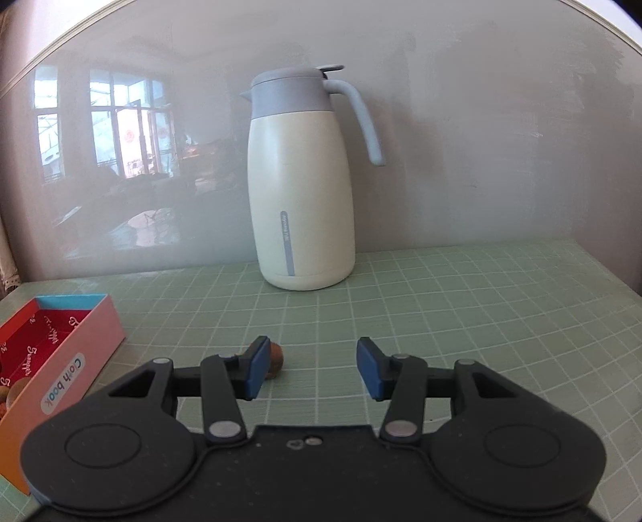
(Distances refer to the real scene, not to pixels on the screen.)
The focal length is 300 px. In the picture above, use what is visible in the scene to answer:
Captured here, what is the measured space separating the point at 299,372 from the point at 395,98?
389 mm

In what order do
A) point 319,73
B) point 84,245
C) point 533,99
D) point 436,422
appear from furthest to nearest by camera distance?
point 84,245 > point 533,99 > point 319,73 > point 436,422

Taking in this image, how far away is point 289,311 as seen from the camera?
325 millimetres

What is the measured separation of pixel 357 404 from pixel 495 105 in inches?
18.84

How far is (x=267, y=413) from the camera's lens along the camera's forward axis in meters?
0.20

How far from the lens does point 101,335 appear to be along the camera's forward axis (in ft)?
0.82

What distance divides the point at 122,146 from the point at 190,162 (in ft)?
0.49

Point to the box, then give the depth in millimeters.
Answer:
(64, 363), 189 millimeters

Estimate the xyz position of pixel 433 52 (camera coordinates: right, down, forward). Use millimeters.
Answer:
(180, -336, 337)

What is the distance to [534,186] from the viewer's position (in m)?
0.41

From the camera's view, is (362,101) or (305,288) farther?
(305,288)

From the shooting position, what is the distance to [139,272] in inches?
18.44

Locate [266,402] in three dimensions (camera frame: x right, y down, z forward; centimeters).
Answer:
(-3.7, 9.9, 21.3)

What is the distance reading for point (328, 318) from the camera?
1.008ft

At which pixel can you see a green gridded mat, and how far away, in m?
(462,321), 0.274 m

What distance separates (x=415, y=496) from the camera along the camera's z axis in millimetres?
38

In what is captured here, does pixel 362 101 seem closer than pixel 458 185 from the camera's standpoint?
Yes

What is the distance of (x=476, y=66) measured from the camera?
33.7cm

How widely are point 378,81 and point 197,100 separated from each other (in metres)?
0.28
